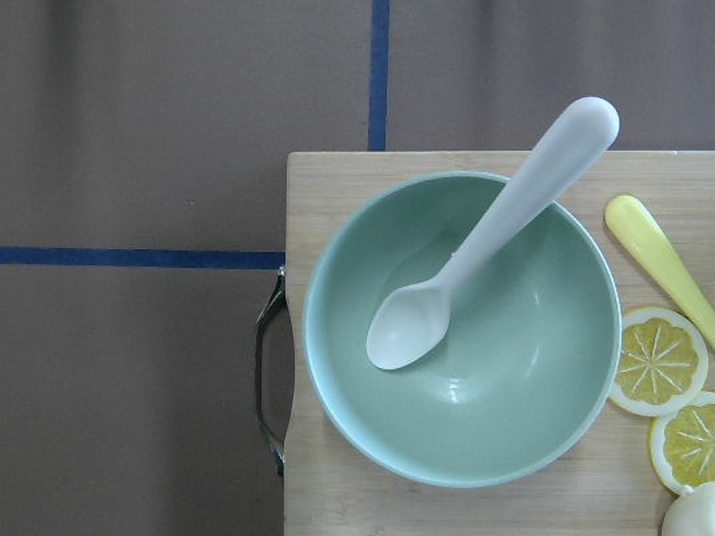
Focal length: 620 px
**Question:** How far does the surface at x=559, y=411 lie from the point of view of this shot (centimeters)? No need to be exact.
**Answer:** 27cm

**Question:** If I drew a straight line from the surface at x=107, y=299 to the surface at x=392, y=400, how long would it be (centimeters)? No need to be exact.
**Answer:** 18cm

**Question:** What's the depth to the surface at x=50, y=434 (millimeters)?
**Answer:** 364mm

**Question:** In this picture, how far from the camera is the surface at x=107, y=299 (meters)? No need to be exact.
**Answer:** 0.36m

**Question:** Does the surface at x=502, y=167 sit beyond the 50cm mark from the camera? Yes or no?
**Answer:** no

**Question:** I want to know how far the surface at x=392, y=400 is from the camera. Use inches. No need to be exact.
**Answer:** 12in

